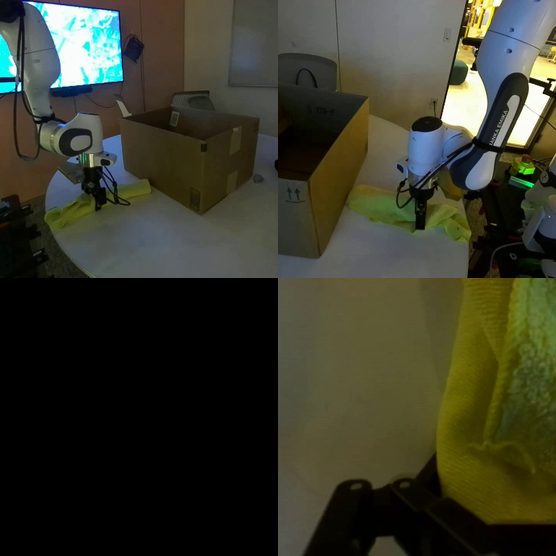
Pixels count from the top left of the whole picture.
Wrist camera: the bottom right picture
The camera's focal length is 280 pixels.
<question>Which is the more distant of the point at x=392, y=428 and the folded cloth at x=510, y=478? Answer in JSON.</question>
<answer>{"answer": "point at x=392, y=428"}</answer>
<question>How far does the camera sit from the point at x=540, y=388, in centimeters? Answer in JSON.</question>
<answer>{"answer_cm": 10.3}</answer>
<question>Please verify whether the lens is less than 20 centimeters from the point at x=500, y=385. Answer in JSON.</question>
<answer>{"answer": true}</answer>
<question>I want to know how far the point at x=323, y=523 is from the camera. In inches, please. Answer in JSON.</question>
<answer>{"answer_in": 3.8}</answer>
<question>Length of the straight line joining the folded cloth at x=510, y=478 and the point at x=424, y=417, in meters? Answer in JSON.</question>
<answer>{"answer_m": 0.057}</answer>
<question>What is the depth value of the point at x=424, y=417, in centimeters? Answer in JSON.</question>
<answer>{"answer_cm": 15.7}</answer>
